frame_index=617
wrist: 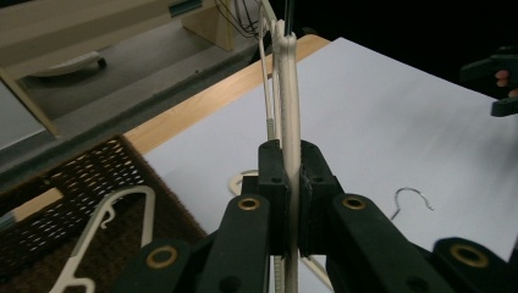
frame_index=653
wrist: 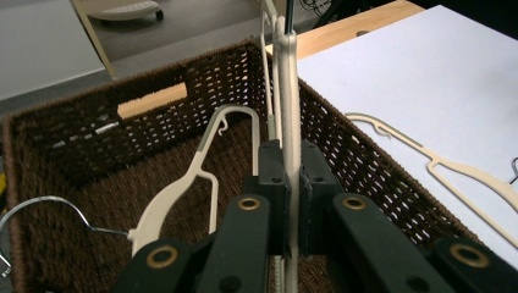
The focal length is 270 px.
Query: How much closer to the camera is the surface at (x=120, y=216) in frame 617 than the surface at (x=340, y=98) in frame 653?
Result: 2.6 in.
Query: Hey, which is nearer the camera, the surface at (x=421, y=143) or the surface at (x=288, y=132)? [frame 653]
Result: The surface at (x=288, y=132).
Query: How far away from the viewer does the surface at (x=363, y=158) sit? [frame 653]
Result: About 9.3 in.
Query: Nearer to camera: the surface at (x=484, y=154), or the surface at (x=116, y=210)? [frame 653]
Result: The surface at (x=116, y=210).
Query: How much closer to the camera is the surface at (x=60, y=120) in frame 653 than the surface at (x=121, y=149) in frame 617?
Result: 3.6 in.
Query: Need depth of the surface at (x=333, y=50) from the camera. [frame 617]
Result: About 26.8 in.
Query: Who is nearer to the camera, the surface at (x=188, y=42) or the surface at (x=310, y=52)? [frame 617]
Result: The surface at (x=310, y=52).
